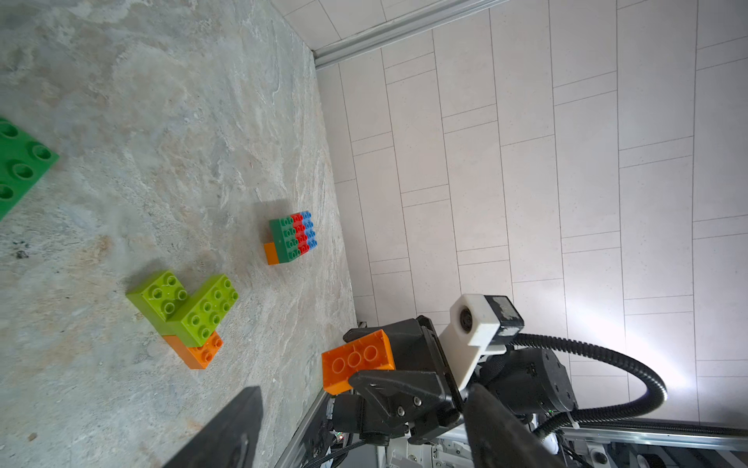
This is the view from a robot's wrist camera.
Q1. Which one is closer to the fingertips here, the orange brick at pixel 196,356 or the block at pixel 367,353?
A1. It's the block that's closer.

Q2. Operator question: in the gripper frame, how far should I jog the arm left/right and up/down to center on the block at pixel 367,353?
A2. The alignment correction needed for the block at pixel 367,353 in the end effector's frame is 0.1 inches to the right and 3.5 inches down.

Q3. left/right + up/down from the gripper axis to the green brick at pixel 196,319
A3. The alignment correction needed for the green brick at pixel 196,319 in the gripper's own frame is 6.0 inches to the left and 3.0 inches down.

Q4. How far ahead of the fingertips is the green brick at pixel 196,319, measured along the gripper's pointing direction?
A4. 4.8 inches from the fingertips.

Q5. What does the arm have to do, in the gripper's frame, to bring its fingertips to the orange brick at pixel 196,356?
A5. Move 6.4 inches to the left, 4.6 inches down and 4.7 inches forward.

